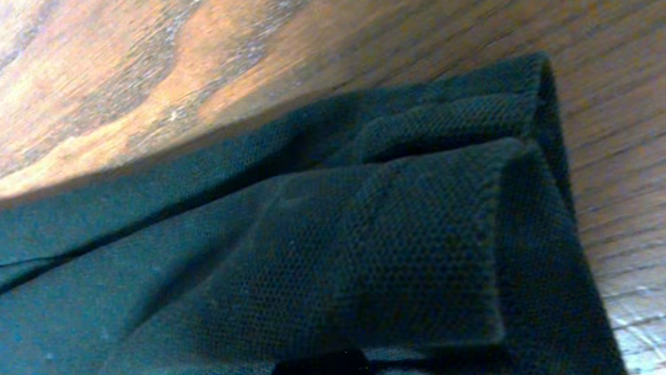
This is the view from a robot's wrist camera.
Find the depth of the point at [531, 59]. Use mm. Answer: 73 millimetres
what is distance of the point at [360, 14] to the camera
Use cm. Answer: 8.6 centimetres
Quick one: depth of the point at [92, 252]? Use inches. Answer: 4.9 inches
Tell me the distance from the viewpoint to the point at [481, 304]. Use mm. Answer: 52 millimetres
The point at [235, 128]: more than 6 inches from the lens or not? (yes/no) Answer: no
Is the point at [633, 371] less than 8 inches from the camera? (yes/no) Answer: yes
